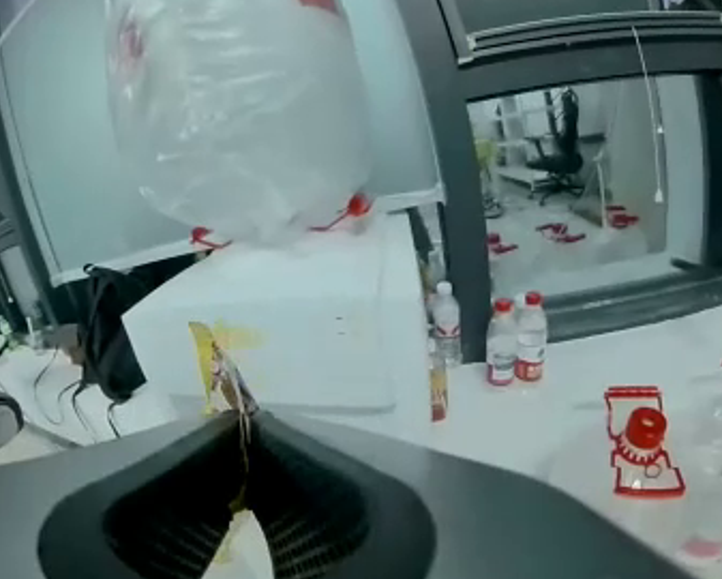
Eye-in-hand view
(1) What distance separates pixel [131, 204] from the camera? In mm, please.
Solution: about 1006 mm
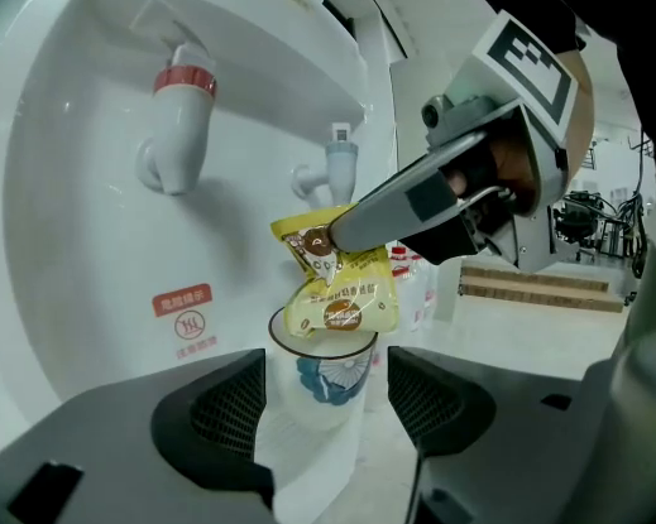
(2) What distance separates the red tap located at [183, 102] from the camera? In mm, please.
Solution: about 52 mm
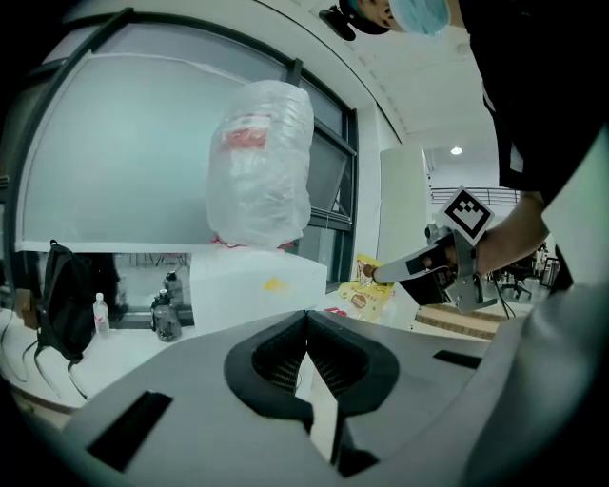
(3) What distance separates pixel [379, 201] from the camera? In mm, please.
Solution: about 1459 mm
